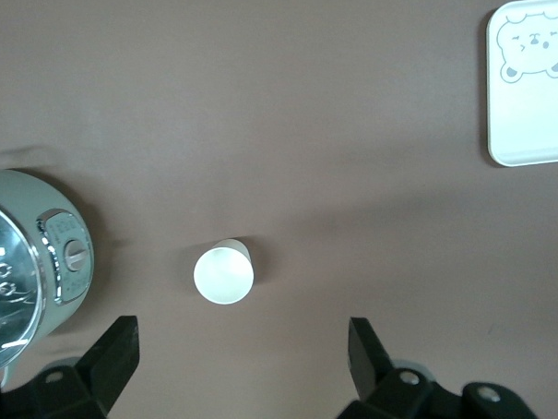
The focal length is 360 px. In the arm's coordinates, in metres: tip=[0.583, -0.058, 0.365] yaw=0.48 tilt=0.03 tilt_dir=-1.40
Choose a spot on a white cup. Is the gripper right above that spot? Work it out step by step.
White cup: at (222, 273)
Spot straight below the gripper: (261, 214)
Gap right in the image ≈ -0.051 m
Gap up in the image ≈ -0.067 m
Image right, in the arm's axes = (cos(yaw), sin(yaw)) = (cos(0.48), sin(0.48)) = (0.887, 0.462)
Image up, in the arm's axes = (-sin(yaw), cos(yaw)) = (-0.462, 0.887)
Move = gap right × image right + gap up × image up = -0.051 × (0.887, 0.462) + (-0.067) × (-0.462, 0.887) = (-0.014, -0.083) m
New position = tip + move = (0.583, -0.058) + (-0.014, -0.083) = (0.569, -0.141) m
Distance to move = √((-0.014)² + (-0.083)²) = 0.084 m
Lined up (within 0.02 m)? 0.084 ≥ 0.02, so no
